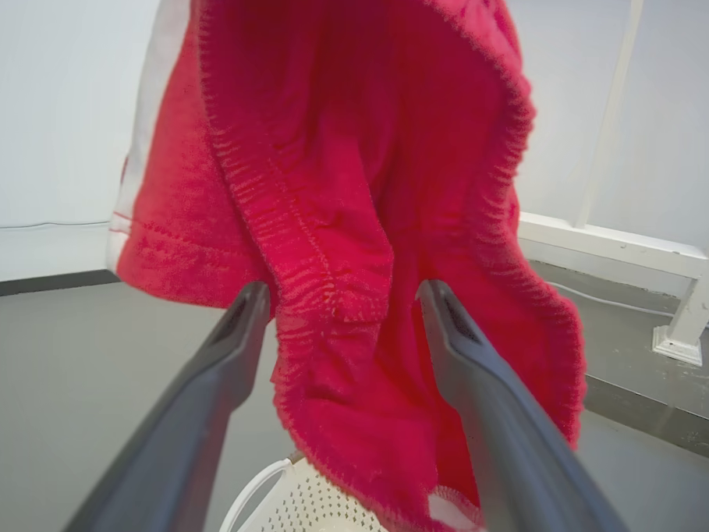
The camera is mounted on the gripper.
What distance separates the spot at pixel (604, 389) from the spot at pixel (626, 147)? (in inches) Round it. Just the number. 20
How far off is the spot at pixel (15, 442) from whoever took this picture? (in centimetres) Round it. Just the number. 58
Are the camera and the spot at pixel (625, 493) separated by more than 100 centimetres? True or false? False
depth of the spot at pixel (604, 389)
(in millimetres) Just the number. 636
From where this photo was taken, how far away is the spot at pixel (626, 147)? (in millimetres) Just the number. 797
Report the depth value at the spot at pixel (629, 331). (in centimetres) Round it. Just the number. 73
